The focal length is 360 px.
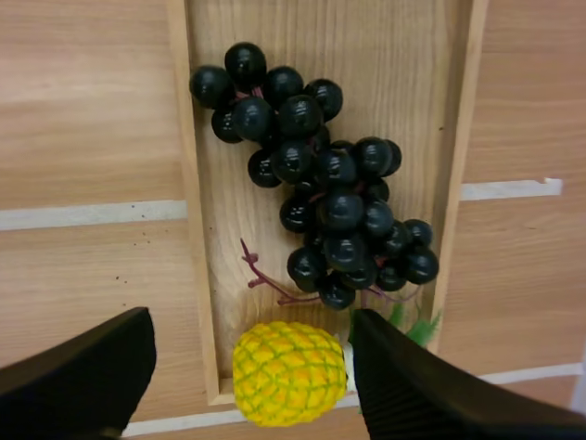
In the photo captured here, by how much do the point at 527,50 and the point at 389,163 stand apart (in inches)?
4.93

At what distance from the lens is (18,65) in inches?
7.20

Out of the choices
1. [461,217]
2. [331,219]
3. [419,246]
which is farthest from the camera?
[461,217]

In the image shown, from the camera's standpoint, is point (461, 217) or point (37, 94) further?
point (461, 217)

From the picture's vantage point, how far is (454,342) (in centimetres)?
28.0

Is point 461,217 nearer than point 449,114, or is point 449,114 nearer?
point 449,114

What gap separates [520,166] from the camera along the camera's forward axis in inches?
9.51

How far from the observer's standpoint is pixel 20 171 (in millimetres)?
197

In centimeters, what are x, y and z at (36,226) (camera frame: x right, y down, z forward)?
(-14.9, 0.4, 20.7)

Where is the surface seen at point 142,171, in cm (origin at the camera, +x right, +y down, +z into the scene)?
(-8.7, -2.8, 20.7)

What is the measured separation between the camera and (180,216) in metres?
0.22

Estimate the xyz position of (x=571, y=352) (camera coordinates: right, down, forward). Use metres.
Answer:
(0.237, 0.112, 0.300)

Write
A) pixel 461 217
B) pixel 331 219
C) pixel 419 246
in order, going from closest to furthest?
pixel 331 219, pixel 419 246, pixel 461 217

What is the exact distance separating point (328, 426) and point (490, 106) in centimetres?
26.6

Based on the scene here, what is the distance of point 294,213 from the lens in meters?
0.20

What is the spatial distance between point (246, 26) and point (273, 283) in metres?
0.15

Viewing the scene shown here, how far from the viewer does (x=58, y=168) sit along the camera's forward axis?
200 millimetres

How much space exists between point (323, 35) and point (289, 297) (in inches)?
6.20

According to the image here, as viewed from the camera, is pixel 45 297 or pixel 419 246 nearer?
pixel 419 246

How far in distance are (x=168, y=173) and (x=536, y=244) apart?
262mm

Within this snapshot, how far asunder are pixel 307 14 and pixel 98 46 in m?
0.11

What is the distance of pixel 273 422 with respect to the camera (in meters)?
0.20

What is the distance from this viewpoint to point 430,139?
0.715ft
